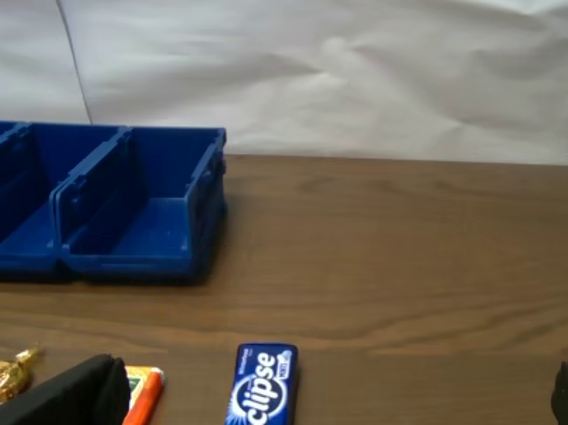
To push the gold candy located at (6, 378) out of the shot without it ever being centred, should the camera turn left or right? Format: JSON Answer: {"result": "right"}
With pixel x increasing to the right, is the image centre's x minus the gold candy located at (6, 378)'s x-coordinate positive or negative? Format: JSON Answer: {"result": "positive"}
